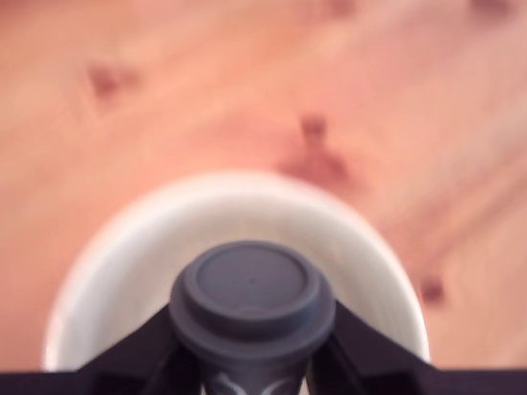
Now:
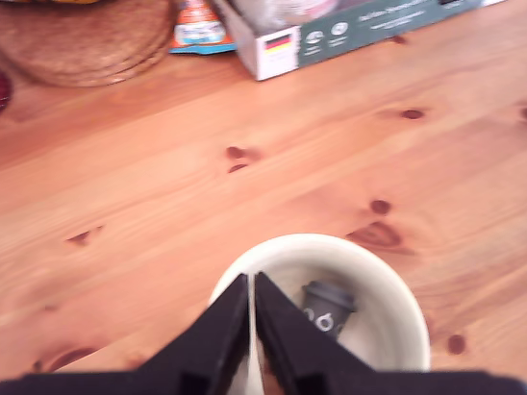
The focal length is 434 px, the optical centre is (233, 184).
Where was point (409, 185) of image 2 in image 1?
[346, 93]
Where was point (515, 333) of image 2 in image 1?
[503, 266]
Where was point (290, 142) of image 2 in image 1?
[186, 54]
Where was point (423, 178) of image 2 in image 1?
[363, 82]
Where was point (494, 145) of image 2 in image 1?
[442, 33]
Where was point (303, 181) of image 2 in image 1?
[208, 103]
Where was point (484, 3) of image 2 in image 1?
out of view
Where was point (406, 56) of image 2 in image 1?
out of view
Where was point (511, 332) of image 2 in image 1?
[497, 265]
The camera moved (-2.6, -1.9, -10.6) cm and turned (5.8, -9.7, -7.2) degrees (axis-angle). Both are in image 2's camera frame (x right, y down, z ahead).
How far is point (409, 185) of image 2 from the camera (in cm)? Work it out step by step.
Same point in image 1: (346, 93)
Lens distortion: small
With the camera's turn undone = (346, 93) rotated by (-5.8, 9.7, 7.2) degrees = (435, 154)
Parallax in y = 154 − 185 = -31 px
Pixels from centre = 154 − 184 = -30 px
Depth = (focal length × move down − pixels from centre × move ahead) / parallax = (434 × (-1.9) − (-30) × (-10.6)) / (-31) = (-824.6 − 318) / (-31) = -1142.6 / (-31) = 36.9 cm
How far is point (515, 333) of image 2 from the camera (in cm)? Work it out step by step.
Same point in image 1: (503, 266)
Lens distortion: small
With the camera's turn undone = (503, 266) rotated by (-5.8, 9.7, 7.2) degrees = (611, 372)
Parallax in x = 611 − 515 = 96 px
Pixels from centre = 611 − 233 = 378 px
Depth = (focal length × move right − pixels from centre × move ahead) / parallax = (434 × (-2.6) − 378 × (-10.6)) / 96 = (-1128.4 − (-4006.8)) / 96 = 2878.4 / 96 = 30.0 cm
